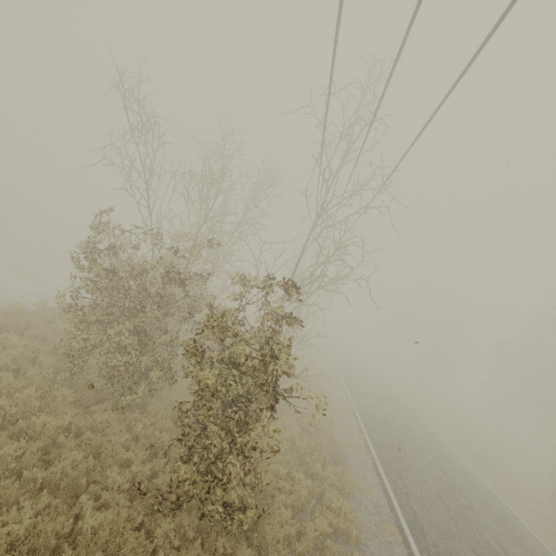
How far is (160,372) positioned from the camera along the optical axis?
8406 mm

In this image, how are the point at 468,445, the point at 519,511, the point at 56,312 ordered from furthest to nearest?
the point at 468,445 > the point at 519,511 > the point at 56,312

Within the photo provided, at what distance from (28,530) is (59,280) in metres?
19.1

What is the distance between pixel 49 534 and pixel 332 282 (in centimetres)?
952

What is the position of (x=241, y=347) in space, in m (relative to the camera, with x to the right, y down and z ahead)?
(-0.60, 1.12, 4.52)

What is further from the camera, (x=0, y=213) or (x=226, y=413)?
(x=0, y=213)

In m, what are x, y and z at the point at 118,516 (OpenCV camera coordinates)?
(-3.00, 4.49, 5.23)

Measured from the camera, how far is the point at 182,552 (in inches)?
200

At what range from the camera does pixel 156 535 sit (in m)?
5.24

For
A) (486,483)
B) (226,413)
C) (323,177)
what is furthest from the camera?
(486,483)

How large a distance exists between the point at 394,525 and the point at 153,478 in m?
7.56

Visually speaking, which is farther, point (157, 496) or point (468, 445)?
point (468, 445)

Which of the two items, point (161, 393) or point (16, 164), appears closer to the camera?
point (161, 393)

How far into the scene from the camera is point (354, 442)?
43.6 ft

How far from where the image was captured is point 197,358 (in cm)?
504

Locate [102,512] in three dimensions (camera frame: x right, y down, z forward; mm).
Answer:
(-3419, 4550, 5402)

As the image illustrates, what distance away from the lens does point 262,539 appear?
6184 millimetres

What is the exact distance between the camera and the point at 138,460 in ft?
22.5
